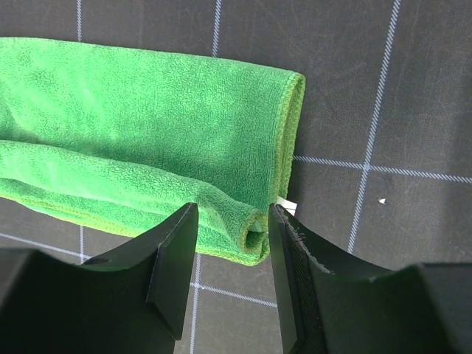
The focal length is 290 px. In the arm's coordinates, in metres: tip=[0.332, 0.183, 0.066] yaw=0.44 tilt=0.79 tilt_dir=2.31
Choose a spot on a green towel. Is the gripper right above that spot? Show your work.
Green towel: pixel (119, 136)
Spot straight below the gripper: (234, 209)
Offset right in the image ≈ -0.094 m
Offset up in the image ≈ 0.038 m
Image right, in the arm's axes = (cos(yaw), sin(yaw)) = (cos(0.44), sin(0.44)) = (0.905, 0.426)
Image up, in the arm's axes = (-sin(yaw), cos(yaw)) = (-0.426, 0.905)
Move = offset right * image right + offset up * image up = -0.094 * (0.905, 0.426) + 0.038 * (-0.426, 0.905) = (-0.101, -0.006) m
Target = tip + move = (0.332, 0.183) + (-0.101, -0.006) = (0.231, 0.177) m
Distance to move = sqrt((-0.101)^2 + (-0.006)^2) = 0.101 m
Lined up (within 0.02 m)? 0.101 >= 0.02, so no
